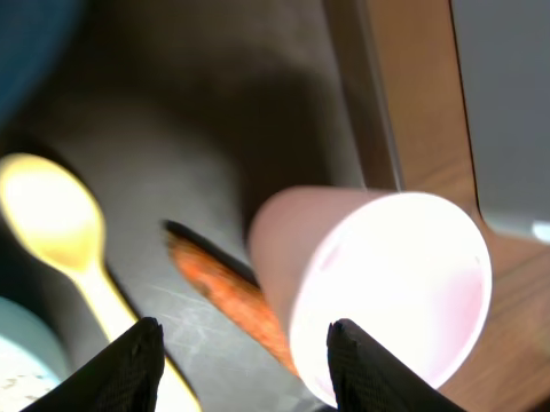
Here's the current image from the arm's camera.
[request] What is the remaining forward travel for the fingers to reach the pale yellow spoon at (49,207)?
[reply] 7.2 cm.
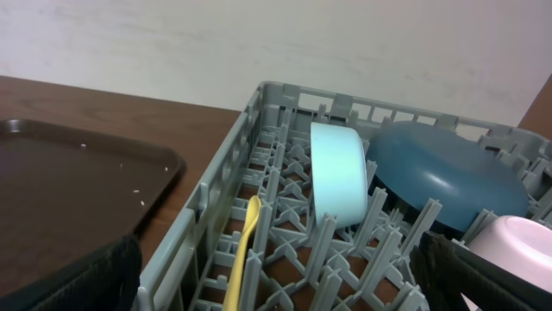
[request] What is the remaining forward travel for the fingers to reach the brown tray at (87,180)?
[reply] 23.6 cm.
